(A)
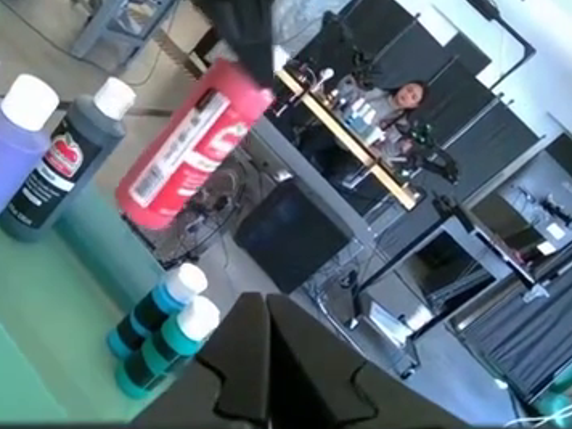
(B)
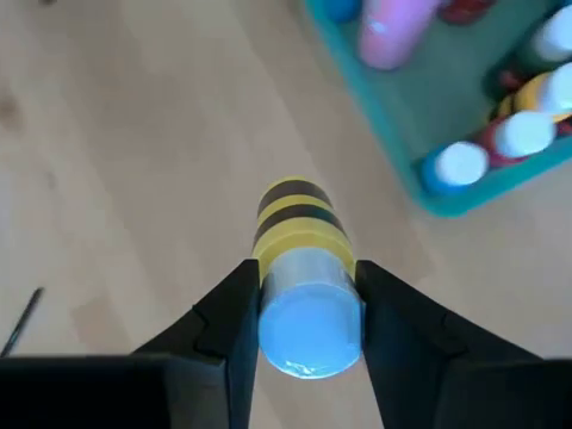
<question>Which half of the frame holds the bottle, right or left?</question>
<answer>Right</answer>
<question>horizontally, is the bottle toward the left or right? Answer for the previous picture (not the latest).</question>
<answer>Left</answer>
